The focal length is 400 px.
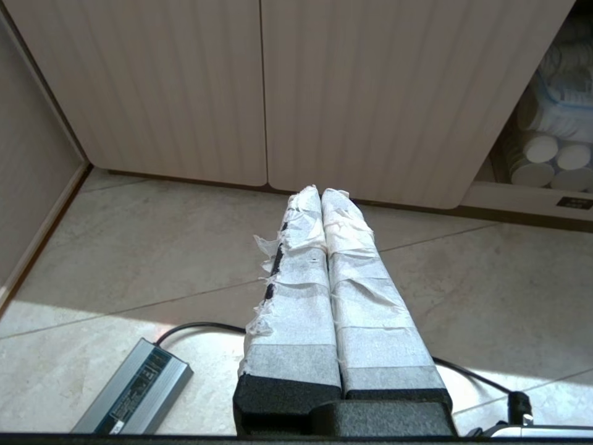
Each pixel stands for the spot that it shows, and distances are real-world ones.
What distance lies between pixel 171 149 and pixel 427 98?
53.9 centimetres

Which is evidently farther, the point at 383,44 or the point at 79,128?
the point at 79,128

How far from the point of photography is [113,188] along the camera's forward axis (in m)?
1.007

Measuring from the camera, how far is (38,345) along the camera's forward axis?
75.5 cm

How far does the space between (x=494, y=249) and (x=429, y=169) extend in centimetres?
26.0

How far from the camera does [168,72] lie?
2.367ft

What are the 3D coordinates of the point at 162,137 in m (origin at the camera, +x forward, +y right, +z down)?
(0.860, -0.287, -0.181)

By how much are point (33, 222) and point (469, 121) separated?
35.44 inches

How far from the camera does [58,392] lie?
0.704 meters

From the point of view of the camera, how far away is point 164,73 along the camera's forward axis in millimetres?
725

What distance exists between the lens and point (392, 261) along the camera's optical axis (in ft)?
2.935

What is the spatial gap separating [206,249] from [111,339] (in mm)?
264

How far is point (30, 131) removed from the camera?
0.812 metres

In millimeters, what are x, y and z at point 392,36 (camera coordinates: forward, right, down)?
(618, 144, -281)

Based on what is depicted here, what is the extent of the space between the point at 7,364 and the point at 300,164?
68.7cm

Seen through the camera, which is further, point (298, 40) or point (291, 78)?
point (291, 78)

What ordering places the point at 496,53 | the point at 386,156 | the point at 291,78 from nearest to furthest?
the point at 496,53
the point at 291,78
the point at 386,156

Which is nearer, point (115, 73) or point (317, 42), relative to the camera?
point (317, 42)

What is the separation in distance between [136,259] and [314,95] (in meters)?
0.514

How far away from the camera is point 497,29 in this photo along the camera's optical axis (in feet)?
1.936

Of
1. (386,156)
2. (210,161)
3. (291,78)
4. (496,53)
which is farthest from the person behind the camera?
(210,161)

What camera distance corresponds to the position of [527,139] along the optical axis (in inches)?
32.62

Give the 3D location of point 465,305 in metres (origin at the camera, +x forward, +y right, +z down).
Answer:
(0.834, 0.346, 0.171)
